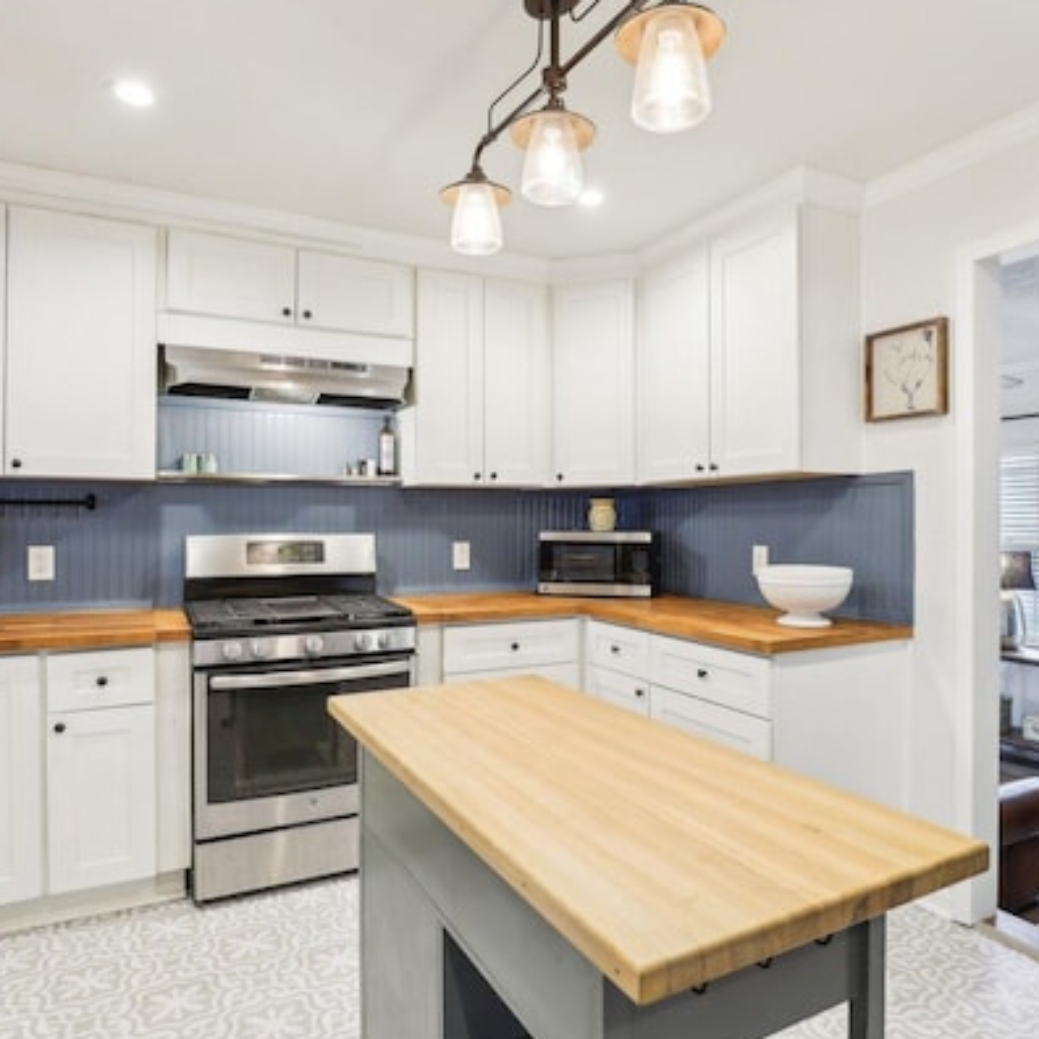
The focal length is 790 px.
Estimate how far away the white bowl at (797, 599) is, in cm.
275.2
